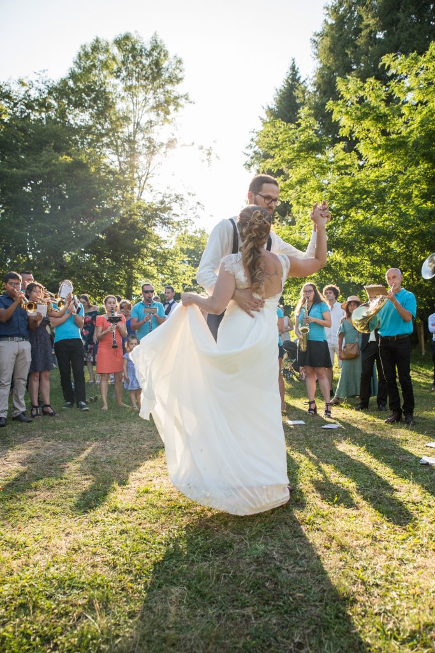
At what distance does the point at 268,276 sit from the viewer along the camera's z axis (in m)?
3.81

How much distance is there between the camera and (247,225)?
3693 millimetres

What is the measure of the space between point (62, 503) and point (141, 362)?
4.86ft

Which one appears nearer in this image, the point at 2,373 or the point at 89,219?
the point at 2,373

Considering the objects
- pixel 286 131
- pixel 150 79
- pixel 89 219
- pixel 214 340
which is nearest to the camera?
pixel 214 340

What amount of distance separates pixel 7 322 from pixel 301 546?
6.57 meters

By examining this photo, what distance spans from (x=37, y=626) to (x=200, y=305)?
242 cm

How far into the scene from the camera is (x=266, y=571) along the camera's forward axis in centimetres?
281

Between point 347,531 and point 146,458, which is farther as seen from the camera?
point 146,458

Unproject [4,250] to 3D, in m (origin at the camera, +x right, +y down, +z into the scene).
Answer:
(-10.44, -3.74, 22.05)

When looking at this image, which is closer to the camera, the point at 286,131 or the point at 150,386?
the point at 150,386

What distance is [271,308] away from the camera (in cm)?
395

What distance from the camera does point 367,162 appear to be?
49.0ft

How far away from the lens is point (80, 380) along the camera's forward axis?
31.1 ft

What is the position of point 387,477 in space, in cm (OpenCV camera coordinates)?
(176, 157, 466)

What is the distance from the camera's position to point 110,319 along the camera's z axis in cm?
965

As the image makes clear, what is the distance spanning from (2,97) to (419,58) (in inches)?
838

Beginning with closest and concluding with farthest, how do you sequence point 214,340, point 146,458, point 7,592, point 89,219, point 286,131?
point 7,592, point 214,340, point 146,458, point 286,131, point 89,219

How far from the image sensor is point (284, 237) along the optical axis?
16391 mm

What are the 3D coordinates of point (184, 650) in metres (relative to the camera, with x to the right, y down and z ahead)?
(-0.16, 1.54, 2.14)

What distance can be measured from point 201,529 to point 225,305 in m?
1.77

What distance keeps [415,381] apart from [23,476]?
11.5 metres

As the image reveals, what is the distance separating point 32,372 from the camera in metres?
8.68
